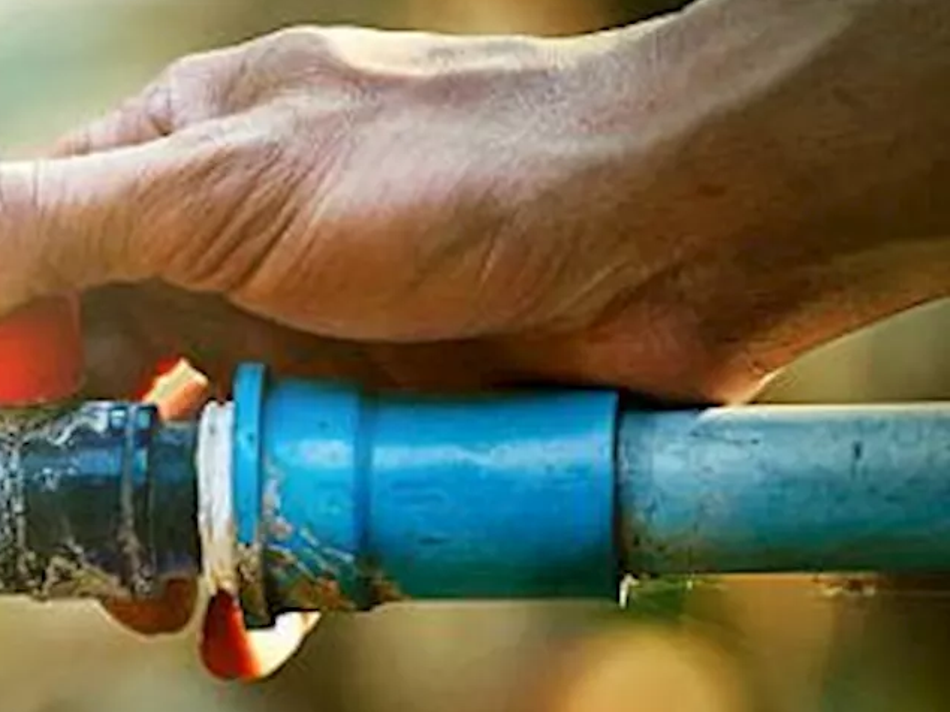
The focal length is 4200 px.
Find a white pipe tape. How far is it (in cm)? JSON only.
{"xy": [217, 500], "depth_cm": 55.8}
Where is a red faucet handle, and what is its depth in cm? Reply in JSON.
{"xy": [17, 338], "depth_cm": 60.8}
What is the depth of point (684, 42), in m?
0.571
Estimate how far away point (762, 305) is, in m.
0.584
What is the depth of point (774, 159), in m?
0.562
